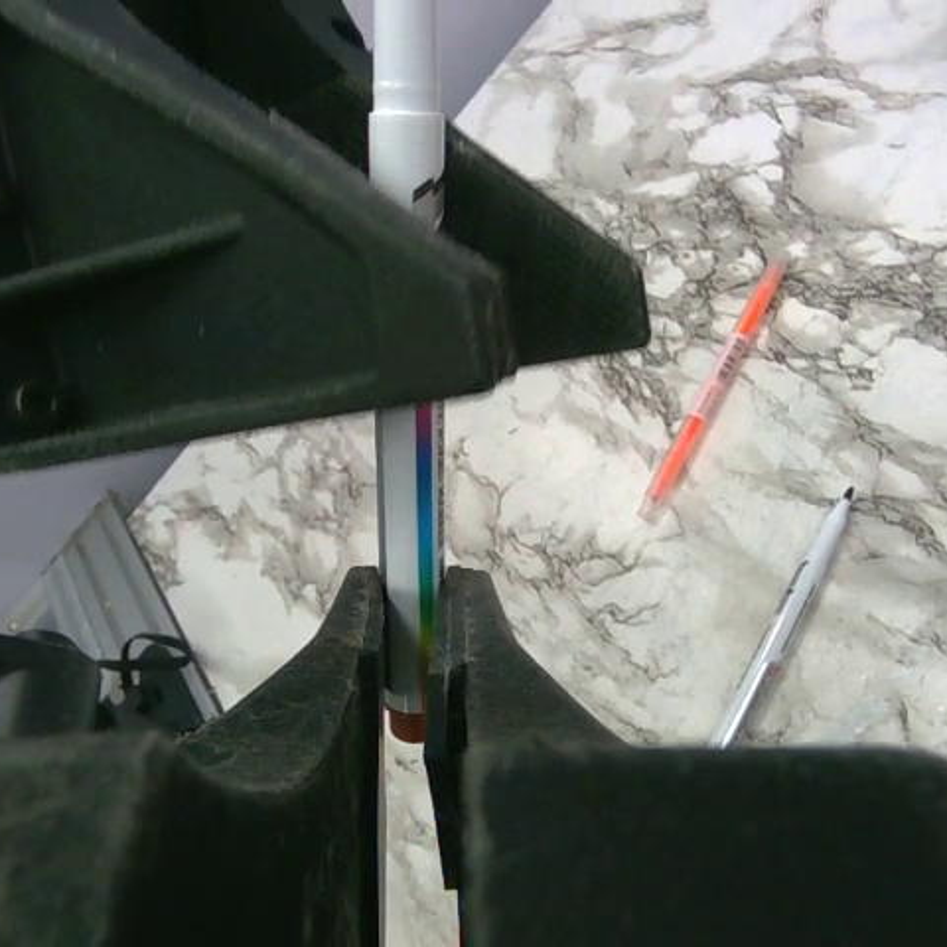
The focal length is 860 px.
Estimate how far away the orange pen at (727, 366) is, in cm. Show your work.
True span: about 14.7 cm
Endpoints: (646, 518), (782, 264)
Span in the image = sqrt((782 - 646)^2 + (518 - 264)^2) = 288 px
Depth = focal length * true span / span in the image = 860 * 14.7 / 288 = 43.9 cm
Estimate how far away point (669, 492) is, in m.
0.409
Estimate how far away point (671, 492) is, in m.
0.408
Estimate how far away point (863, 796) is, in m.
0.032
